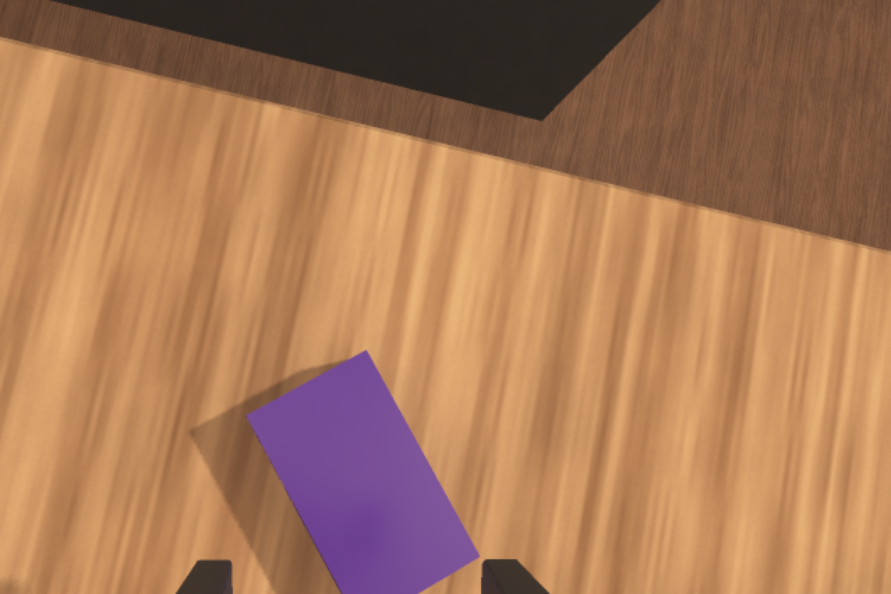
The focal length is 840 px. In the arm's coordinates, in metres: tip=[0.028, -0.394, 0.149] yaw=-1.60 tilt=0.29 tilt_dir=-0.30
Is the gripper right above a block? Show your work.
Block: at (363, 488)
Where the gripper would land: (323, 540)
Gap right in the picture: about 0.012 m
Gap up in the picture: about 0.014 m
Picture right, in the arm's axes = (cos(yaw), sin(yaw)) = (cos(-1.60), sin(-1.60)) = (-0.029, -1.000)
Picture up, in the arm's axes = (-sin(yaw), cos(yaw)) = (1.000, -0.029)
Move = gap right * picture right + gap up * picture up = 0.012 * (-0.029, -1.000) + 0.014 * (1.000, -0.029) = (0.014, -0.012) m
Goal = tip + move = (0.028, -0.394) + (0.014, -0.012) = (0.042, -0.406) m
Length of the move = sqrt(0.014^2 + (-0.012)^2) = 0.018 m
Lined up (within 0.02 m)? 0.018 < 0.02, so yes
